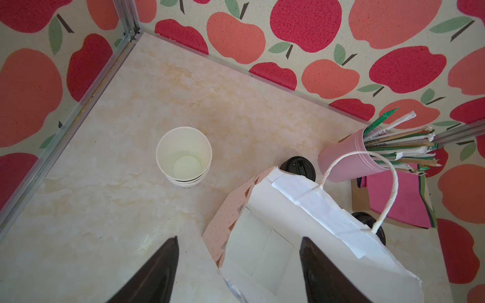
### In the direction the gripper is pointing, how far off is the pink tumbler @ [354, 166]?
11.7 inches.

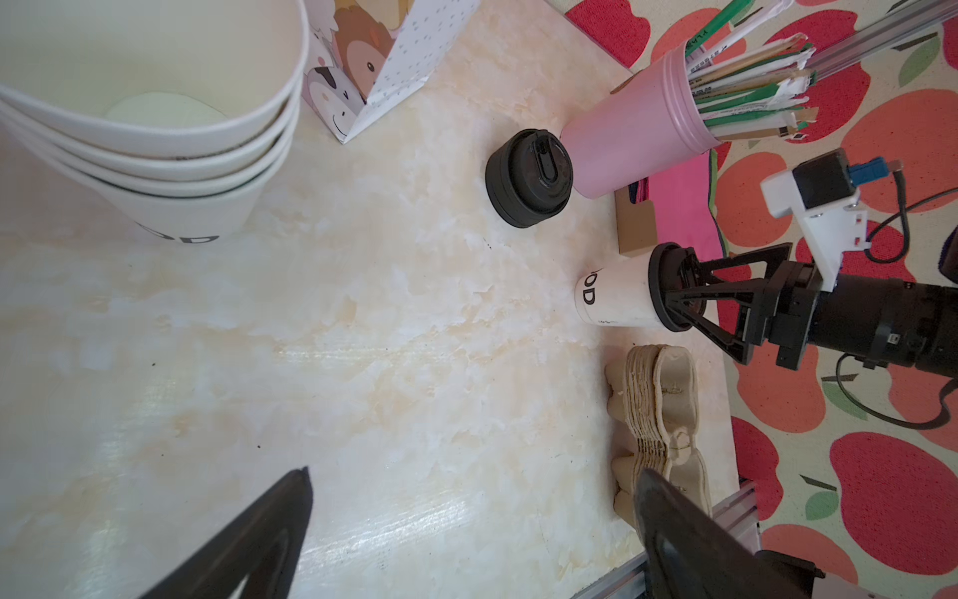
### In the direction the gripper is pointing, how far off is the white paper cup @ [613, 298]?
10.6 inches.

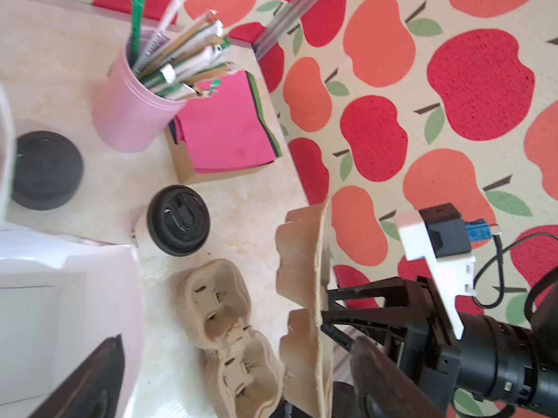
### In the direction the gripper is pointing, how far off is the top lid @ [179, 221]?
9.9 inches.

